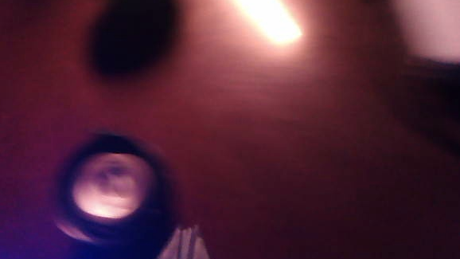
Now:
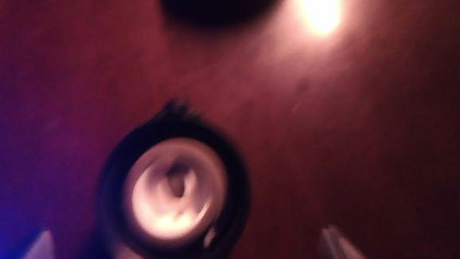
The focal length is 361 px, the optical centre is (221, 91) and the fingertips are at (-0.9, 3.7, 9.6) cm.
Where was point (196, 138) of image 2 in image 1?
[121, 151]
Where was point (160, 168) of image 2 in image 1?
[100, 174]
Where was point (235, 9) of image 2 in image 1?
[143, 53]
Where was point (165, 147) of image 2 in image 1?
[100, 162]
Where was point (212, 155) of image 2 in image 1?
[135, 160]
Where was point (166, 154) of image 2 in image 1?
[102, 165]
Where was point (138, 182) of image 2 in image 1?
[84, 187]
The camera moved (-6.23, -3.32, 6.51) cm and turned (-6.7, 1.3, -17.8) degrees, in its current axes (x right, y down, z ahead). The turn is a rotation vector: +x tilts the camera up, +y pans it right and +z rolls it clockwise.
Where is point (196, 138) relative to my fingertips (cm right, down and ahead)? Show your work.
Match in image 1: (121, 151)
Lens distortion: small
Without the rotation = (121, 151) rotated by (6.7, -1.3, 17.8) degrees = (106, 75)
Disparity in x = 106 - 196 = -90 px
Pixels from centre = 106 - 221 = -115 px
Depth = (focal length · move right - pixels from centre · move ahead) / disparity = (361 · (-6.23) - (-115) · 6.51) / (-90) = (-2249.03 - (-748.65)) / (-90) = -1500.38 / (-90) = 16.7 cm
Right of the camera = (x - centre x) · depth / focal length = (196 - 221) · 16.7 / 361 = -1.2 cm
Down from the camera = (y - centre y) · depth / focal length = (138 - 91) · 16.7 / 361 = 2.2 cm
Offset = (right, down, depth) - fingertips = (-1.2, 2.2, 16.7) - (-0.9, 3.7, 9.6) = (-0.3, -1.5, 7.1) cm
Between the fingers? no
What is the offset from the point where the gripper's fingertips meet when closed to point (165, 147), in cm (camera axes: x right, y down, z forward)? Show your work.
Match in image 1: (100, 162)
Lens distortion: small
Without the rotation = (100, 162) rotated by (6.7, -1.3, 17.8) degrees = (83, 79)
Disparity in x = 83 - 165 = -82 px
Pixels from centre = 83 - 221 = -138 px
Depth = (focal length · move right - pixels from centre · move ahead) / disparity = (361 · (-6.23) - (-138) · 6.51) / (-82) = (-2249.03 - (-898.38)) / (-82) = -1350.65 / (-82) = 16.5 cm
Right of the camera = (x - centre x) · depth / focal length = (165 - 221) · 16.5 / 361 = -2.6 cm
Down from the camera = (y - centre y) · depth / focal length = (147 - 91) · 16.5 / 361 = 2.6 cm
Offset = (right, down, depth) - fingertips = (-2.6, 2.6, 16.5) - (-0.9, 3.7, 9.6) = (-1.7, -1.1, 6.9) cm
Between the fingers? no
